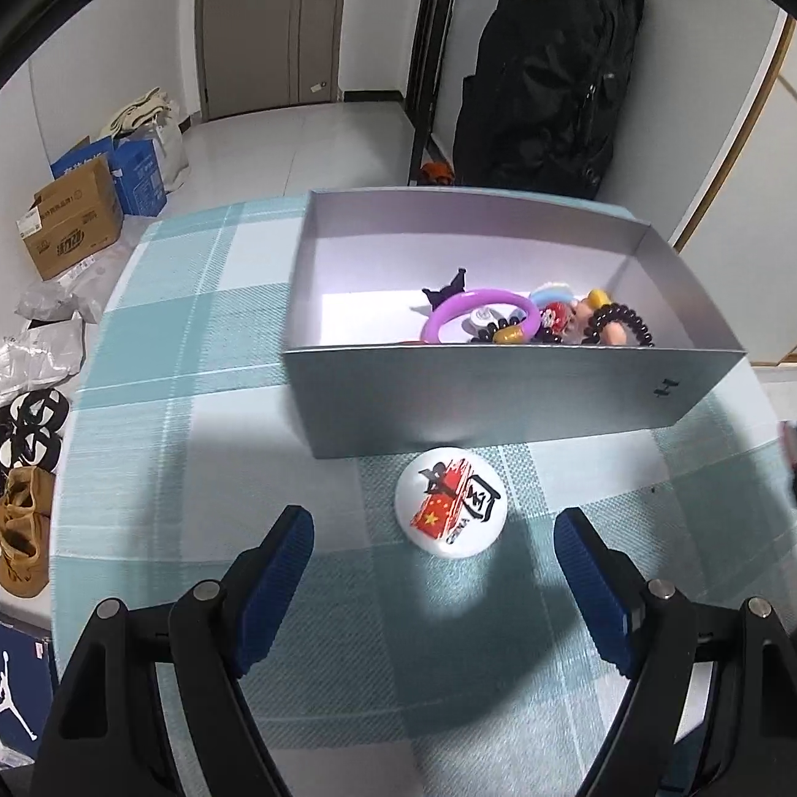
open gripper how much for the round white badge at (451,499) (cm)? Don't use digits.
Answer:
Four centimetres.
Which one is closer up, the round white badge at (451,499) or the grey box?
Answer:
The grey box.
